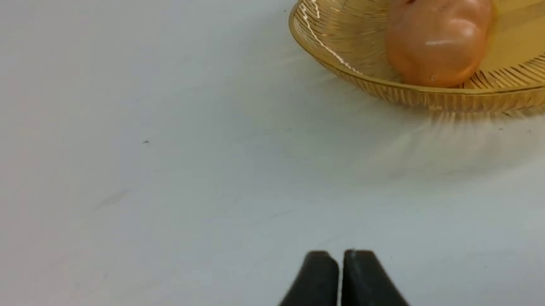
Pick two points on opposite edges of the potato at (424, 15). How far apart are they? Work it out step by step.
True size ~ 5.6 cm
Endpoints: (388, 10), (490, 25)
Size in the image = sqrt((490 - 388)**2 + (25 - 10)**2) = 103 px
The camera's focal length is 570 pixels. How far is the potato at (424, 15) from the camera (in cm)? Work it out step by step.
Depth = focal length * true size / size in the image = 570 * 5.6 / 103 = 31.0 cm
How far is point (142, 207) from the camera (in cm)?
32.9
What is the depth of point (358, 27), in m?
0.404
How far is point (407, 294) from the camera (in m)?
0.258
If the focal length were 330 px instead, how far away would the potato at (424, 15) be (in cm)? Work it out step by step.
Depth = focal length * true size / size in the image = 330 * 5.6 / 103 = 17.9 cm
